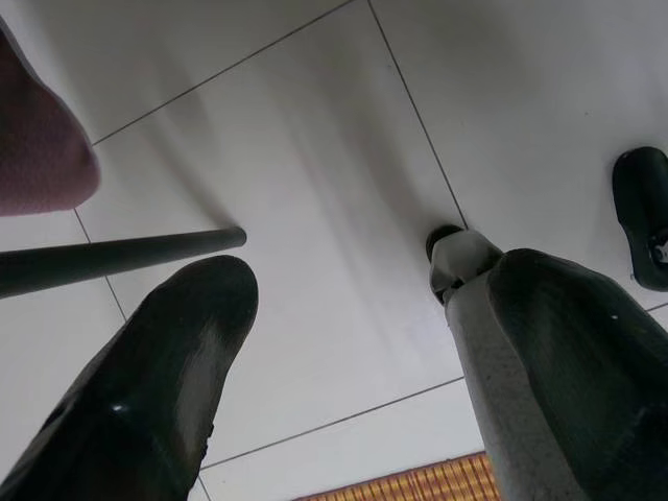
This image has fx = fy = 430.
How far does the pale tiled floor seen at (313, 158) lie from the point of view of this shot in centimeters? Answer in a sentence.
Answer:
I'd estimate 60.8 centimeters.
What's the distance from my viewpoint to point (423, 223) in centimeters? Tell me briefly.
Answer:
Roughly 59.7 centimeters from the viewpoint.
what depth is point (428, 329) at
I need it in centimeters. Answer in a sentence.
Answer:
It's about 61.8 centimeters away.
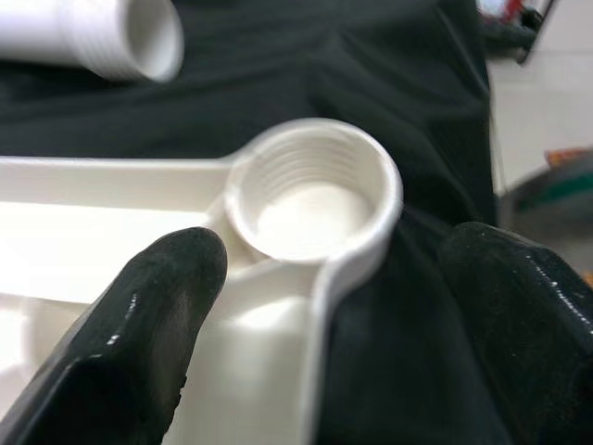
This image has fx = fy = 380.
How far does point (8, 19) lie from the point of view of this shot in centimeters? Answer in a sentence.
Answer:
I'd estimate 20.7 centimeters.
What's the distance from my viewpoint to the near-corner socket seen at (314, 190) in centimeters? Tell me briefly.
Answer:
Roughly 15.7 centimeters from the viewpoint.
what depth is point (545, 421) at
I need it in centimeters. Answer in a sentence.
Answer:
It's about 6.2 centimeters away.
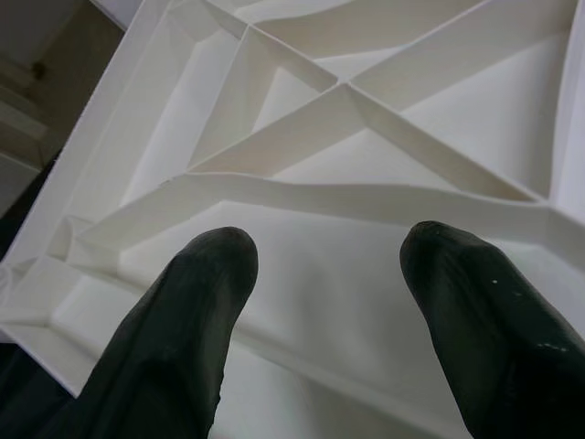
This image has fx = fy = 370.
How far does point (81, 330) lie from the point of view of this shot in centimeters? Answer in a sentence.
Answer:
I'd estimate 20.5 centimeters.
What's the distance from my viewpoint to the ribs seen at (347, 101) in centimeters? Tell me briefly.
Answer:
Roughly 16.9 centimeters from the viewpoint.
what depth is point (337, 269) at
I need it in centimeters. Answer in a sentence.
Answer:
It's about 14.8 centimeters away.
